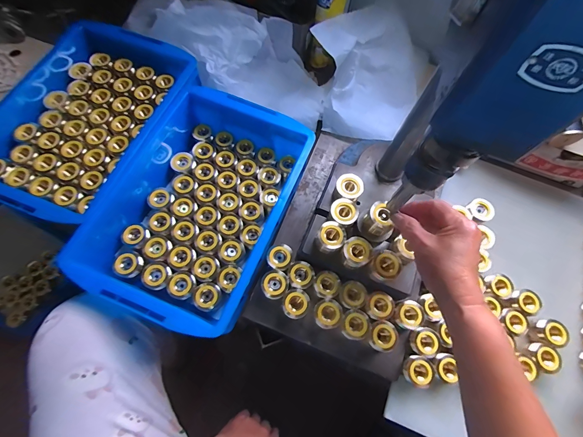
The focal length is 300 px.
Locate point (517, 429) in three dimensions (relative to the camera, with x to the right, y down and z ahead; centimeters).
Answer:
(19.3, 18.0, 25.3)

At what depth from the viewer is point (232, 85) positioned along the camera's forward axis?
559mm

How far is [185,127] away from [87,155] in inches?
6.37

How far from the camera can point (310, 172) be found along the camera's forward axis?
21.53 inches

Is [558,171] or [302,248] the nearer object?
[302,248]

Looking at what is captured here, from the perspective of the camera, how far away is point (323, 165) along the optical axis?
0.56m

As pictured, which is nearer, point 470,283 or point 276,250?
point 470,283

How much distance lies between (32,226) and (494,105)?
3.497 feet

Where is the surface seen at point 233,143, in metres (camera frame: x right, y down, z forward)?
(-0.107, -0.138, 0.546)

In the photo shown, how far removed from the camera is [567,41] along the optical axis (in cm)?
12.9

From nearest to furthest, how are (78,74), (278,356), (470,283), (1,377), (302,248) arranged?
1. (470,283)
2. (302,248)
3. (78,74)
4. (278,356)
5. (1,377)

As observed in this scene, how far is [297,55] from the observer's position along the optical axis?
0.62 meters

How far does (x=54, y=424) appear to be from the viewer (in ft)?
1.11

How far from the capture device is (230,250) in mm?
471

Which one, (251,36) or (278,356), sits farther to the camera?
(278,356)

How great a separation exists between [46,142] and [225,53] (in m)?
0.34

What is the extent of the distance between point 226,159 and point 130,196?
0.17 meters

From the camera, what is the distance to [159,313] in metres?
0.37

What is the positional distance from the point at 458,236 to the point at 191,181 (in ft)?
1.33

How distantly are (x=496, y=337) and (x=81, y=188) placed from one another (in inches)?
22.11

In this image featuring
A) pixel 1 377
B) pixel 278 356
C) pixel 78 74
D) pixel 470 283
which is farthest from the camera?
pixel 1 377

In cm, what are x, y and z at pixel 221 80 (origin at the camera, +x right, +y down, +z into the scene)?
(-13.0, -25.7, 55.2)

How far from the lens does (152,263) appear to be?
460mm
